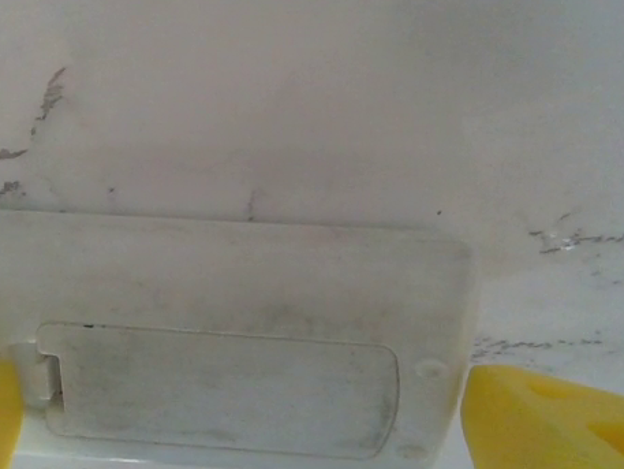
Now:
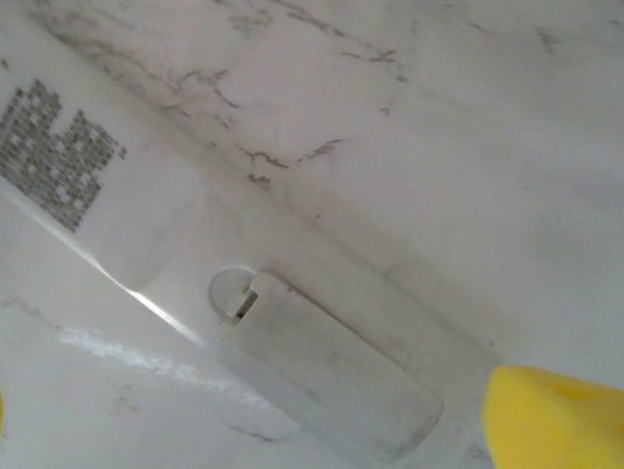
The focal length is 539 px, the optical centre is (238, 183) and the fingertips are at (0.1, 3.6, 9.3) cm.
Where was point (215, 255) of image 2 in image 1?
out of view
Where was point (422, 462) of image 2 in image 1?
[415, 436]
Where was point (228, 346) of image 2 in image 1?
[77, 434]
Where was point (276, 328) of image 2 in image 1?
[111, 383]
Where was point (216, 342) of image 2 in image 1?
[60, 437]
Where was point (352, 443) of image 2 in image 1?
[312, 461]
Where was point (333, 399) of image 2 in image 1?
[248, 425]
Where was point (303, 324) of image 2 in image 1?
[140, 359]
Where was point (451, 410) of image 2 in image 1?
[408, 355]
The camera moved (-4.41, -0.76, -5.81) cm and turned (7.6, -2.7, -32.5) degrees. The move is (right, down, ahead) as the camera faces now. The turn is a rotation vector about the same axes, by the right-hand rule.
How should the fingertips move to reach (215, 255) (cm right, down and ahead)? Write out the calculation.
In image 1: out of view, so can't triangulate
Depth ≈ 15.0 cm
Right of the camera = (x - centre x) · depth / focal length = (215 - 238) · 15.0 / 539 = -0.6 cm
Down from the camera = (y - centre y) · depth / focal length = (255 - 183) · 15.0 / 539 = 2.0 cm
From the fingertips = (right, down, depth) - fingertips = (-0.6, 2.0, 15.0) - (0.1, 3.6, 9.3) = (-0.7, -1.6, 5.7) cm
Would closing now pinch that exact spot? no
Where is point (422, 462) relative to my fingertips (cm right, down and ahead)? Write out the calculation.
In image 1: (415, 436)
Lens distortion: small
With the camera's turn undone = (415, 436) rotated by (-7.6, 2.7, 32.5) degrees = (257, 600)
Disparity in x = 257 - 422 = -165 px
Pixels from centre = 257 - 238 = 19 px
Depth = (focal length · move right - pixels from centre · move ahead) / disparity = (539 · (-4.41) - 19 · (-5.81)) / (-165) = (-2376.99 - (-110.39)) / (-165) = -2266.6 / (-165) = 13.7 cm
Right of the camera = (x - centre x) · depth / focal length = (422 - 238) · 13.7 / 539 = 4.7 cm
Down from the camera = (y - centre y) · depth / focal length = (462 - 183) · 13.7 / 539 = 7.1 cm
From the fingertips = (right, down, depth) - fingertips = (4.7, 7.1, 13.7) - (0.1, 3.6, 9.3) = (4.6, 3.5, 4.4) cm
Would closing now pinch that exact spot? no
